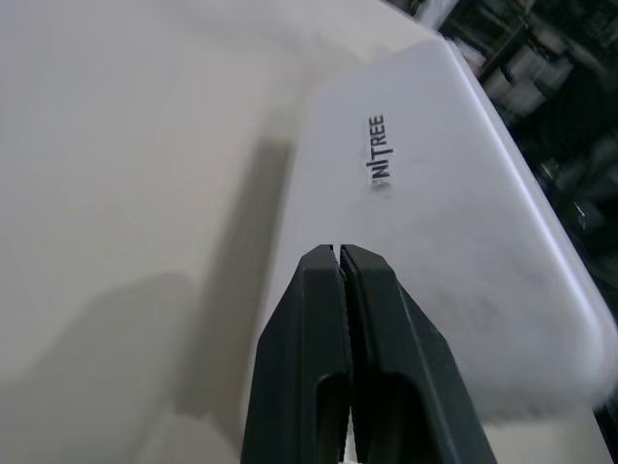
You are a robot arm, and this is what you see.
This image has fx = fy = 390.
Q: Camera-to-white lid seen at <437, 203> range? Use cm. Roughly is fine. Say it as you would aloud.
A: Twelve centimetres
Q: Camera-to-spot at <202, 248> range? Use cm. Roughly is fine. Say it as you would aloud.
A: Fifteen centimetres
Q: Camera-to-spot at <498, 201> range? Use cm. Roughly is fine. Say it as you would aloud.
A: Eleven centimetres
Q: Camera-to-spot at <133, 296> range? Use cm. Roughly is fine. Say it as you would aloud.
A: Thirteen centimetres
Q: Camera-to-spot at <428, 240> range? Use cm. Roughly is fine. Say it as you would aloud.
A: Eleven centimetres
